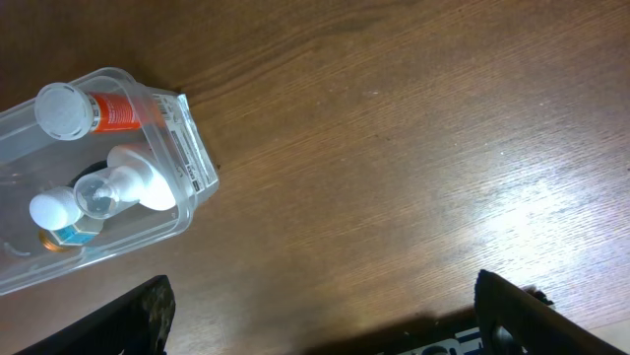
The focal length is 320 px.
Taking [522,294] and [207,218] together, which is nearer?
[522,294]

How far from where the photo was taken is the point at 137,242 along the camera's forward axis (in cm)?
26.1

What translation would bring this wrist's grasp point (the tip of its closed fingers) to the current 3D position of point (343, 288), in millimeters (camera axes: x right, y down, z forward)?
(35, 90, 262)

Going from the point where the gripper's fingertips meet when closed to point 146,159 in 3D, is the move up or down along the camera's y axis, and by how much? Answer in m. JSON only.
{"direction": "up", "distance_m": 0.048}

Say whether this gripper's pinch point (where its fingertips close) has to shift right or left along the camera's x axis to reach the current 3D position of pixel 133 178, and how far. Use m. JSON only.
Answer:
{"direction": "left", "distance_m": 0.125}

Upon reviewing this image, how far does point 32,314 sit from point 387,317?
1.455 feet

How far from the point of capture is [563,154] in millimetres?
306

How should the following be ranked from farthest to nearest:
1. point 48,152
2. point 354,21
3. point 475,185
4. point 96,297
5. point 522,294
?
point 96,297, point 48,152, point 475,185, point 354,21, point 522,294

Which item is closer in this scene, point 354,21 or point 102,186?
point 102,186

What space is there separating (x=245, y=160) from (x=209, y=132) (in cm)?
4.7

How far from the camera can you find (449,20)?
29.1cm

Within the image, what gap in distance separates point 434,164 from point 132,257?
0.355 meters

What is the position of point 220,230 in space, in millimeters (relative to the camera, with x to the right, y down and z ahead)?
(-101, 60, 355)

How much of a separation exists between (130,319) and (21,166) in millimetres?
416

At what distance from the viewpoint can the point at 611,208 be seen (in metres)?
0.313

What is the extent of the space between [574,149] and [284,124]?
0.925 feet

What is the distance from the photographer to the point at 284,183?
1.106ft

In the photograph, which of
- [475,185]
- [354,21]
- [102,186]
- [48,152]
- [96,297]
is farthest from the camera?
[96,297]

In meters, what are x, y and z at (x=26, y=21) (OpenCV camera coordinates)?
(-0.294, -0.159, 0.326)

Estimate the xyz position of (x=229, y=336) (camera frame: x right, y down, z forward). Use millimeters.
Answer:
(-99, 194, 384)

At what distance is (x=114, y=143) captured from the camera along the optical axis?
34.5cm

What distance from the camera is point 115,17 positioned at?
0.317 meters

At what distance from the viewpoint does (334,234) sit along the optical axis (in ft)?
1.129

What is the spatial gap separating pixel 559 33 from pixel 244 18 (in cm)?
29.0

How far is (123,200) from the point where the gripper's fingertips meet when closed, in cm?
17.4

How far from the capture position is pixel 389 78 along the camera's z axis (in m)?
0.306

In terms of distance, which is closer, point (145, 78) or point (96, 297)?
point (145, 78)
